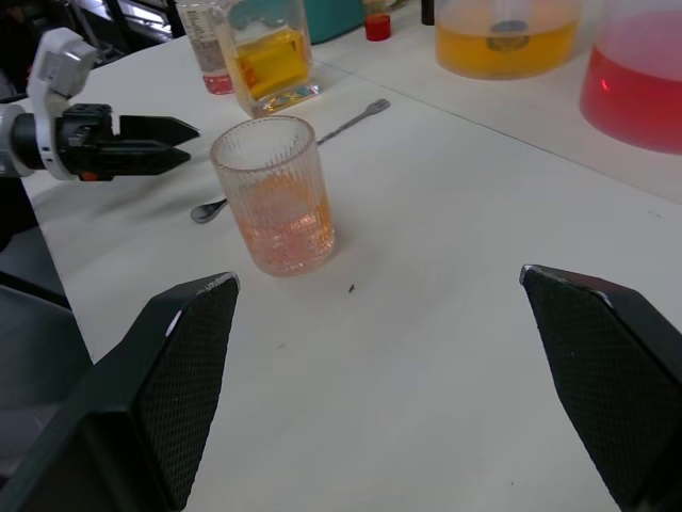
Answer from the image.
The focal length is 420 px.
Q1. In this image, is the spot at pixel 591,320 over 20 centimeters away from the camera? (Y/N)
A1. N.

Q2. What's the depth to the spot at pixel 58,140? (in cm) Roughly is fine.
A2. 34

Q3. Is the spot at pixel 290,369 less than 10 centimeters from the camera? (Y/N)
A3. N.

Q4. The spot at pixel 290,369 is how far from the spot at pixel 591,320? (in cm) Roughly is fine.
A4. 20

Q5. What's the 3D distance the spot at pixel 587,411 to the spot at pixel 305,98? (in cm) Roughly is fine.
A5. 48

Q6. Which of the spot at pixel 587,411 and the spot at pixel 631,214 is the camera farther from?
A6. spot at pixel 631,214

